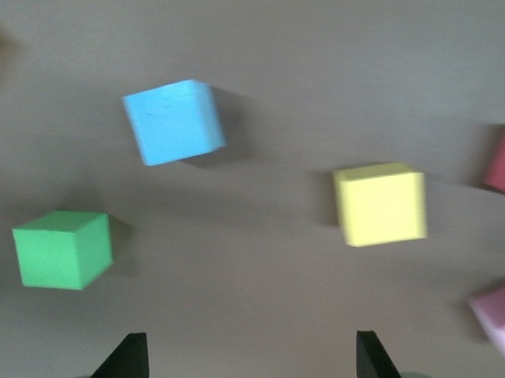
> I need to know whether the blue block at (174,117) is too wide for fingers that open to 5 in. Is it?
no
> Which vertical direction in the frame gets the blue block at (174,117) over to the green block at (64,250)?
down
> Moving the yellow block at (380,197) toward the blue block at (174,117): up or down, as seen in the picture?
up
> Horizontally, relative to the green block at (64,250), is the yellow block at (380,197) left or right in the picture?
right
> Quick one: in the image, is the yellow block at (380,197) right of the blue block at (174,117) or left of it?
right
